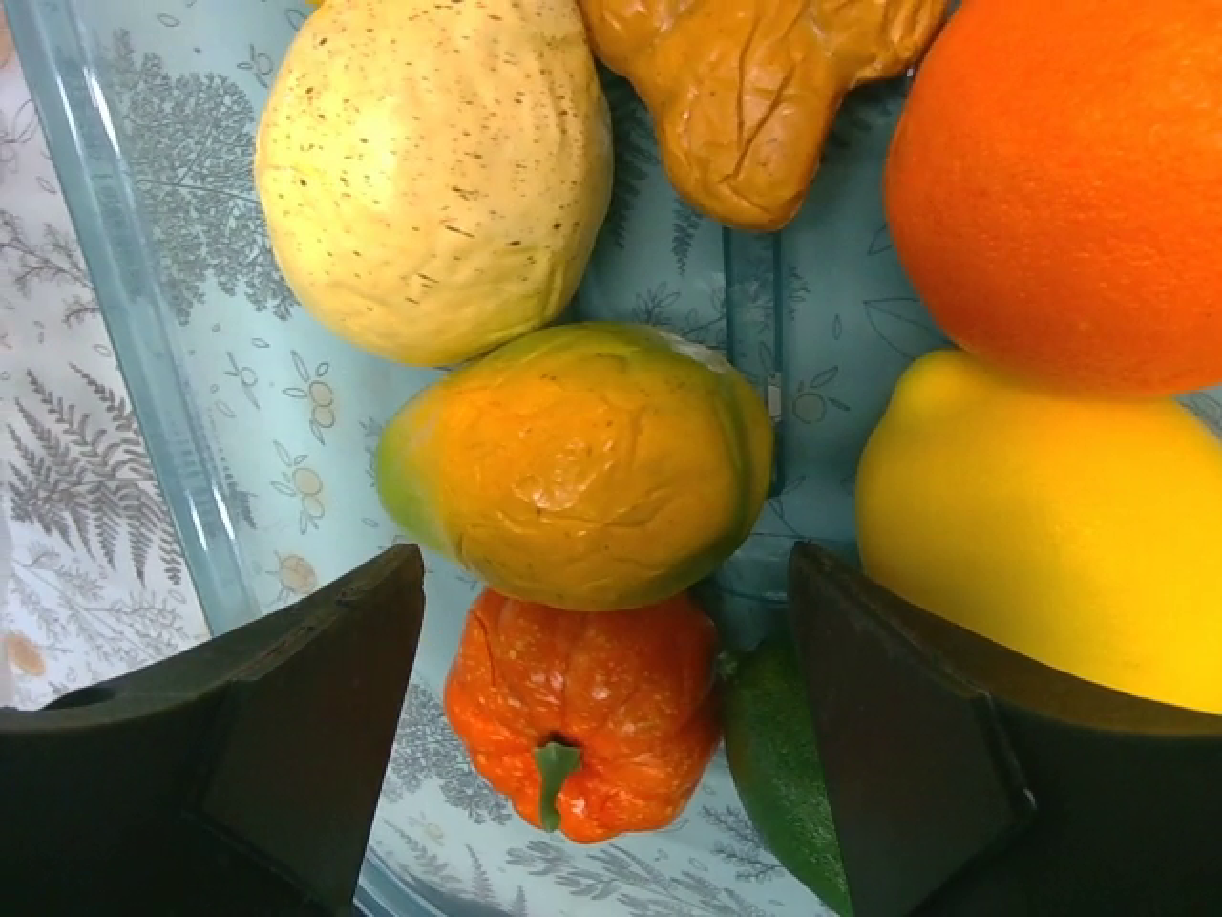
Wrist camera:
Which side of the photo, top or bottom, should a crop start from so that the pumpkin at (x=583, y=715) disappears before the orange-green fruit at (x=587, y=467)?
(1) bottom
(2) top
Answer: (1) bottom
Tearing strips off a print of this image starting at its top, which of the orange-green fruit at (x=587, y=467) or the pale yellow fruit at (x=434, y=148) is torn away first?
(1) the orange-green fruit
(2) the pale yellow fruit
Answer: (2) the pale yellow fruit
